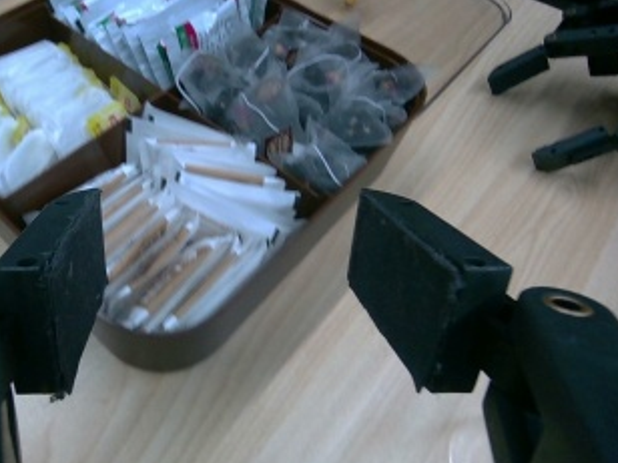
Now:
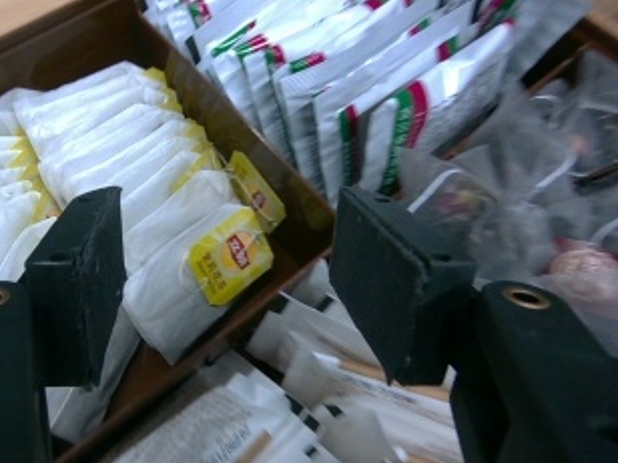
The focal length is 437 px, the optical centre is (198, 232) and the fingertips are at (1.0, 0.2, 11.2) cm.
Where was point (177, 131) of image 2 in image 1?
[78, 71]
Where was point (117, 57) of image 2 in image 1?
[39, 37]
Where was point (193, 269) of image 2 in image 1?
[90, 130]
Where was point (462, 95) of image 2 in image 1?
[217, 30]
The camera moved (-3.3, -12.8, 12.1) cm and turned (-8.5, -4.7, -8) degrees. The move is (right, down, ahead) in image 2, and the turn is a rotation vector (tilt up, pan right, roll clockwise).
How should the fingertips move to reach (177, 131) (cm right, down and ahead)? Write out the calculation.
Same point in image 1: (78, 71)
Lens distortion: small
Corrected for the turn = (78, 71) rotated by (8.5, 4.7, 8) degrees = (138, -18)
Disparity in y = -18 − 131 = -149 px
Pixels from centre = -18 − 232 = -250 px
Depth = (focal length × move down − pixels from centre × move ahead) / disparity = (437 × (-12.8) − (-250) × 12.1) / (-149) = (-5593.6 − (-3025)) / (-149) = -2568.6 / (-149) = 17.2 cm
Right of the camera = (x − centre x) × depth / focal length = (177 − 198) × 17.2 / 437 = -0.8 cm
Down from the camera = (y − centre y) × depth / focal length = (131 − 232) × 17.2 / 437 = -4.0 cm
From the fingertips = (right, down, depth) − fingertips = (-0.8, -4.0, 17.2) − (1.0, 0.2, 11.2) = (-1.8, -4.2, 6.0) cm
Between the fingers? no
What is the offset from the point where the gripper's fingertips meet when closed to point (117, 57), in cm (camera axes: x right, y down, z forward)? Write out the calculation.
Same point in image 1: (39, 37)
Lens distortion: small
Corrected for the turn = (39, 37) rotated by (8.5, 4.7, 8) degrees = (102, -60)
Disparity in y = -60 − 57 = -117 px
Pixels from centre = -60 − 232 = -292 px
Depth = (focal length × move down − pixels from centre × move ahead) / disparity = (437 × (-12.8) − (-292) × 12.1) / (-117) = (-5593.6 − (-3533.2)) / (-117) = -2060.4 / (-117) = 17.6 cm
Right of the camera = (x − centre x) × depth / focal length = (117 − 198) × 17.6 / 437 = -3.3 cm
Down from the camera = (y − centre y) × depth / focal length = (57 − 232) × 17.6 / 437 = -7.0 cm
From the fingertips = (right, down, depth) − fingertips = (-3.3, -7.0, 17.6) − (1.0, 0.2, 11.2) = (-4.3, -7.2, 6.4) cm
Between the fingers? no
